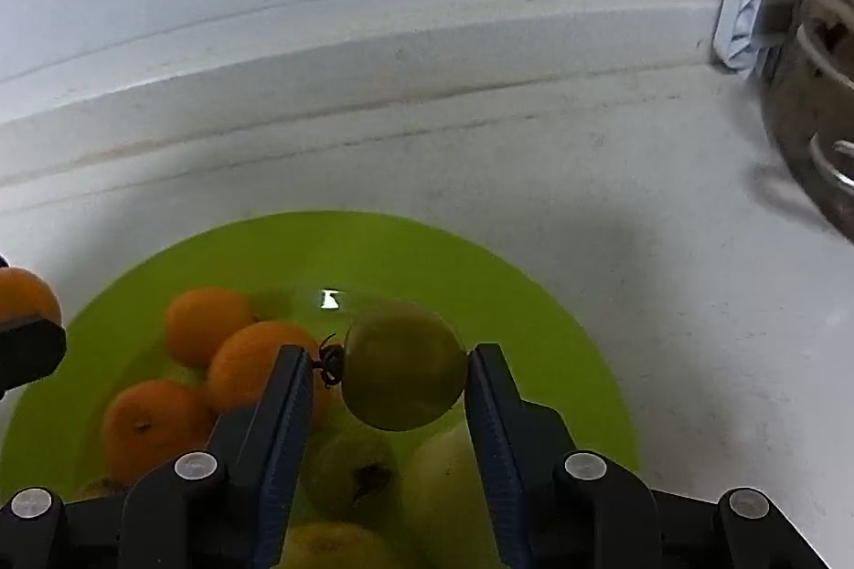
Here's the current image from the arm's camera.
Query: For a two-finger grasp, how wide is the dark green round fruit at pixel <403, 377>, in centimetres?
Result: 2.6 cm.
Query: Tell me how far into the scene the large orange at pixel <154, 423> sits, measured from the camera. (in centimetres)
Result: 15.1 cm.
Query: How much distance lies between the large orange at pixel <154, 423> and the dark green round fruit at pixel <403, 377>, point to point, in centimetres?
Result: 8.9 cm.
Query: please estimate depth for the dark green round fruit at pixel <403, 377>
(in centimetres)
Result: 11.2 cm.
